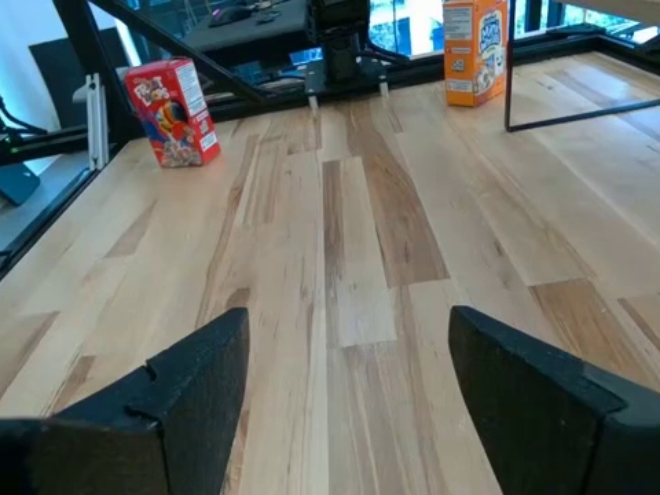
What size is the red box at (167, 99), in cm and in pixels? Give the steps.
Actual size ≈ 12.6 cm
Edges: (155, 62), (189, 165)
Size in the image = √((189 − 155)² + (165 − 62)²) = 108 px
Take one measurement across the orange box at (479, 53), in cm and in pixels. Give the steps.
Actual size ≈ 7.7 cm
Edges: (444, 53), (505, 53)
Size in the image = 505 − 444 = 61 px
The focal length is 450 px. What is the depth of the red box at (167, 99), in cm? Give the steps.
Distance = focal length × actual size ÷ size in the image = 450 × 12.6 ÷ 108 = 52.5 cm
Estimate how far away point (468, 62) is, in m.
0.530
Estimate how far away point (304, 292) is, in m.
0.328
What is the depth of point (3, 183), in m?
3.052
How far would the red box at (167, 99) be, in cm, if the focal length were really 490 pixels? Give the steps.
Distance = focal length × actual size ÷ size in the image = 490 × 12.6 ÷ 108 = 57.2 cm
